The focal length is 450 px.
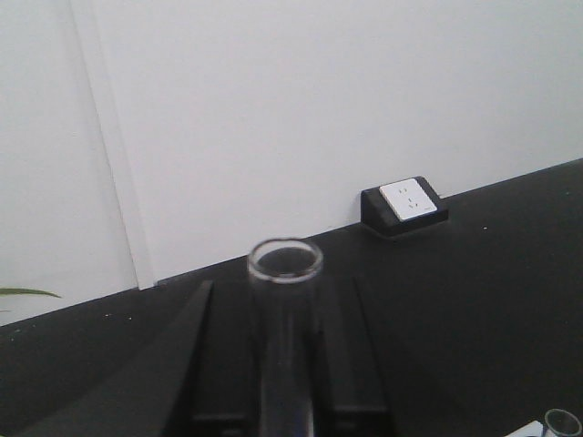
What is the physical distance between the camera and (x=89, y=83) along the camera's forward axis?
62.7cm

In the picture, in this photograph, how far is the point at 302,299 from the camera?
9.1 cm

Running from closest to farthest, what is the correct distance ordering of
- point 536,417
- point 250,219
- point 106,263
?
point 536,417 → point 106,263 → point 250,219

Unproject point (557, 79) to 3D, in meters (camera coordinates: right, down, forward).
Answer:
(0.622, -0.272, 1.023)

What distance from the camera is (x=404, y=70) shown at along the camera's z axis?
0.843 metres

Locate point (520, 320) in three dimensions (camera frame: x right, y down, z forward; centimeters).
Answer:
(31.5, 16.0, 59.7)

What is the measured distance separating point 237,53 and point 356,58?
8.75 inches

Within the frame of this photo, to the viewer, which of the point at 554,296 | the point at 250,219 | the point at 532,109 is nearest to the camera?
the point at 554,296

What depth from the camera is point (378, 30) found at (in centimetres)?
79.5

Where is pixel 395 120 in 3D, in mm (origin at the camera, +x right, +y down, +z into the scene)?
(221, -153, 870)

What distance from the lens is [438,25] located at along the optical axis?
0.844 meters

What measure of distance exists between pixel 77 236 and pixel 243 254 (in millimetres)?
280

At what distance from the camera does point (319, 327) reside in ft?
0.315

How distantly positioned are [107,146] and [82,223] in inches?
4.93

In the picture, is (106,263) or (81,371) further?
(106,263)

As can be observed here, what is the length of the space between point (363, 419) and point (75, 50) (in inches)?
25.71

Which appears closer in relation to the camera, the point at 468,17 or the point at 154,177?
the point at 154,177

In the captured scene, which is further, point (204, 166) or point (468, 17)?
point (468, 17)

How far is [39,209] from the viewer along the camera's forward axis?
651mm

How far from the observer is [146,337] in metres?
0.630

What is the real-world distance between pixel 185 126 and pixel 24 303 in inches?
14.23

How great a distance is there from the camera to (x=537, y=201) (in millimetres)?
929

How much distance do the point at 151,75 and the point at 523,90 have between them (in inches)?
31.16
